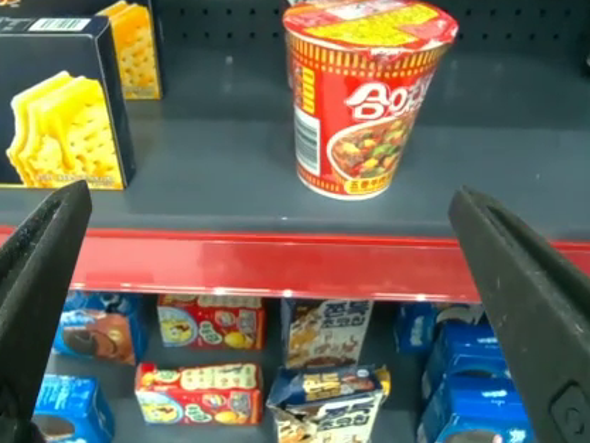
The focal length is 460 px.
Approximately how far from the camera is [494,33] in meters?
0.51

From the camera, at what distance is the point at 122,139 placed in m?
0.28

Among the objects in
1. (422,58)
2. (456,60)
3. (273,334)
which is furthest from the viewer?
(273,334)

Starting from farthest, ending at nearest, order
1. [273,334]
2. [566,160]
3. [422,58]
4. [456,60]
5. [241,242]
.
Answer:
[273,334] > [456,60] > [566,160] > [241,242] > [422,58]

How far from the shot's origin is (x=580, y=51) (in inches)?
20.83

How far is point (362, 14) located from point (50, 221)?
0.739ft

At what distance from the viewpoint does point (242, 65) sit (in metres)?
0.47

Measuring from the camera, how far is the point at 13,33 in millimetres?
233

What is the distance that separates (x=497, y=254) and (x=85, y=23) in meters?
0.24

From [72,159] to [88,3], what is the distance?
0.476ft

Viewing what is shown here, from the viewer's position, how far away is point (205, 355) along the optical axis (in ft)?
2.14

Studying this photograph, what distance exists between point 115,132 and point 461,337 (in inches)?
18.77

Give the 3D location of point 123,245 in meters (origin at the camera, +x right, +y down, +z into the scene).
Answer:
(-0.107, 0.015, 0.277)

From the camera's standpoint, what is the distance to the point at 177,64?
46.2cm

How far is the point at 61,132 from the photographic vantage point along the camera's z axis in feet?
0.88

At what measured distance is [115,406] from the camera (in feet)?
1.94

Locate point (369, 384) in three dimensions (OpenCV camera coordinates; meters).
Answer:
(0.075, 0.168, 0.491)

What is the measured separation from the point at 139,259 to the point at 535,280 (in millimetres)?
232

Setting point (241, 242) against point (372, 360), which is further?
point (372, 360)

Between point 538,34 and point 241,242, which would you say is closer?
point 241,242

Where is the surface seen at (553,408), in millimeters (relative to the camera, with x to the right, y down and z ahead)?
(46, 33, 89)

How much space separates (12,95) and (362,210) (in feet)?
0.73

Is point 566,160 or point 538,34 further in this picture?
point 538,34
